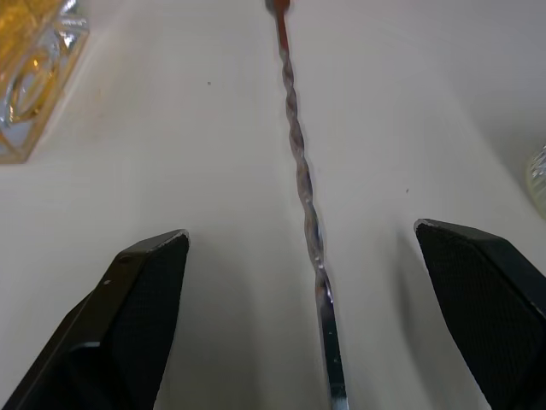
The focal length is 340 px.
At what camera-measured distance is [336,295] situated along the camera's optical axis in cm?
10.1

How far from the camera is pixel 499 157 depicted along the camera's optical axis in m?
0.142

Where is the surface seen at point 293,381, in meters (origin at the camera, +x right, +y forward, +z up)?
(0.005, 0.087, -0.046)

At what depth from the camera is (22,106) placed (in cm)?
11.9

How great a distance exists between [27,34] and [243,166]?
3.54 inches

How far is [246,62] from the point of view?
16.3cm

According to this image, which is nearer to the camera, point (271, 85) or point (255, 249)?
point (255, 249)

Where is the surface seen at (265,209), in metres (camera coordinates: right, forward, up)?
(-0.003, 0.116, -0.002)

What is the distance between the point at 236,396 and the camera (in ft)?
0.277

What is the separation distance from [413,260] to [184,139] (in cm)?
9.5

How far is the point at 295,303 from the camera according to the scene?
9.9 cm

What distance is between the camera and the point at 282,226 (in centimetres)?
11.3

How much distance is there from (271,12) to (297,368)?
0.184 metres

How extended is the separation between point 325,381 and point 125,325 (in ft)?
0.178

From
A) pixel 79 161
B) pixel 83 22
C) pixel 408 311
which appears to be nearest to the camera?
pixel 408 311

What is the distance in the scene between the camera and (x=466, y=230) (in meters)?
0.084

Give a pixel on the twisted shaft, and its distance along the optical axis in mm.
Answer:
(300,171), 126 mm
